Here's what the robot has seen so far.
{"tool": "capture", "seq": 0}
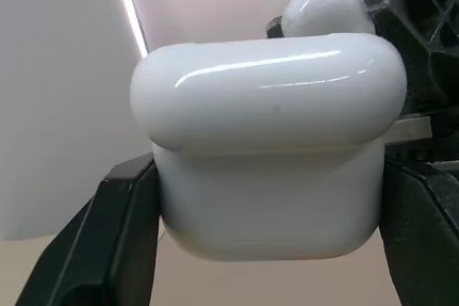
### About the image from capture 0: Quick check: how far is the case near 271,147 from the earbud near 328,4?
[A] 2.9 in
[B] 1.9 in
B

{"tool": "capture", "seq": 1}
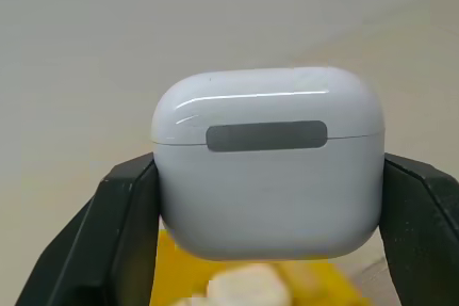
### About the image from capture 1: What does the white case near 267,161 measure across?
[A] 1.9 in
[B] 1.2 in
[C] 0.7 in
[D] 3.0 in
A

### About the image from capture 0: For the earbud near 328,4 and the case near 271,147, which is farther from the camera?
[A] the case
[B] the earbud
B

